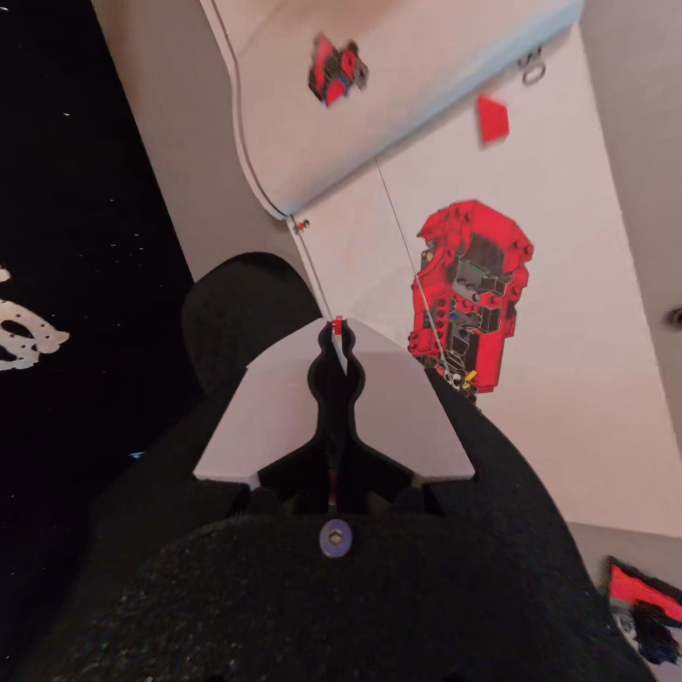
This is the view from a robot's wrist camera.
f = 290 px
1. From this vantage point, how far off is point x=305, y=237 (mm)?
154mm
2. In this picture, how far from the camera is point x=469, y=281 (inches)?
4.7in
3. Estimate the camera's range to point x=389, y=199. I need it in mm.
126mm
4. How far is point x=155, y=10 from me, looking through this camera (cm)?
16.0cm
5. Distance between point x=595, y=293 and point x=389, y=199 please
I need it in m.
0.086m
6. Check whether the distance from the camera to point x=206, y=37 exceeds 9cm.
Yes
